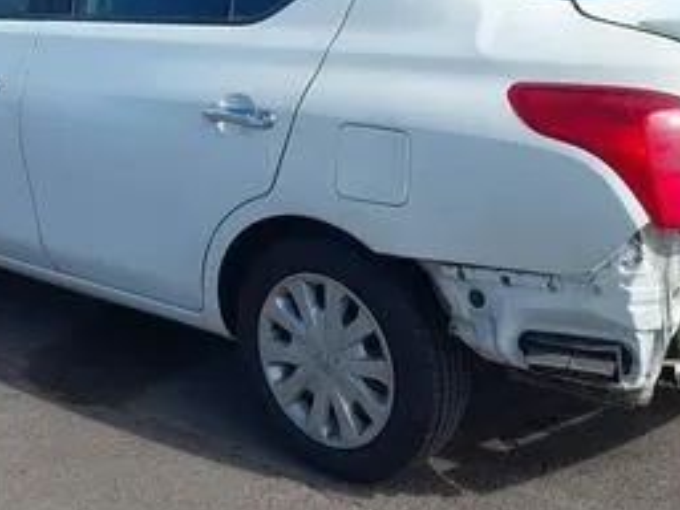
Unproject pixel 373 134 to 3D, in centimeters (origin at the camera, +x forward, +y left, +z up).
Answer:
(367, -8, 30)

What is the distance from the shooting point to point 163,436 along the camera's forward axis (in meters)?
4.39

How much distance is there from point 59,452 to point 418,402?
1129mm

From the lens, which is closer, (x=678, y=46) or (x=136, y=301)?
(x=678, y=46)

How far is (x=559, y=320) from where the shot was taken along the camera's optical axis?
3.54m

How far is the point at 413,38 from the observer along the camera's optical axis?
146 inches

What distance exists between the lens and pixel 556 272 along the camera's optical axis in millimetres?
3477

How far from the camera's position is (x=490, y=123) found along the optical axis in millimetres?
3489

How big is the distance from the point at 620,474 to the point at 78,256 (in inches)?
68.0

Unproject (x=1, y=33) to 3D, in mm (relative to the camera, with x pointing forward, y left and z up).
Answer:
(4702, 1069, 700)

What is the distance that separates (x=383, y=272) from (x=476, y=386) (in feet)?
3.25

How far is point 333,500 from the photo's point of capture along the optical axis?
3965mm

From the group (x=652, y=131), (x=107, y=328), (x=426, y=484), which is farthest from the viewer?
(x=107, y=328)

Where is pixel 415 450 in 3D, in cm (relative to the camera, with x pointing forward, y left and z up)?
(387, -19, -50)

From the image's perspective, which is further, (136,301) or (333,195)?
(136,301)

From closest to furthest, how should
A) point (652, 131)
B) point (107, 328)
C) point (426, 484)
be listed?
1. point (652, 131)
2. point (426, 484)
3. point (107, 328)

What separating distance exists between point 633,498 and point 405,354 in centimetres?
72

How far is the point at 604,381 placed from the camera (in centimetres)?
359

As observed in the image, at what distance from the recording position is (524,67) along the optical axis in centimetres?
350

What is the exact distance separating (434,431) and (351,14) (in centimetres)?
108

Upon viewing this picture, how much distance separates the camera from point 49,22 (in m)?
4.58

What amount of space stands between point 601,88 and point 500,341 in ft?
2.16

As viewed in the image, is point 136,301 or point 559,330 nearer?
point 559,330
